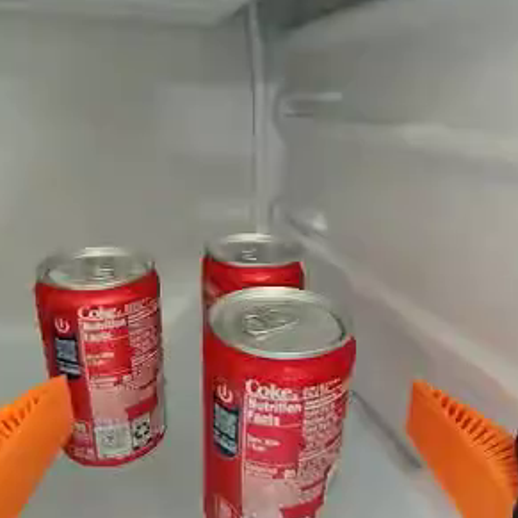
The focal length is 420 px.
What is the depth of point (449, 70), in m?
0.179
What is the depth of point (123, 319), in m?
0.191
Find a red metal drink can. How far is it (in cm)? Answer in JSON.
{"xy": [276, 342], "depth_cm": 14.5}
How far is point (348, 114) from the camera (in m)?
0.255
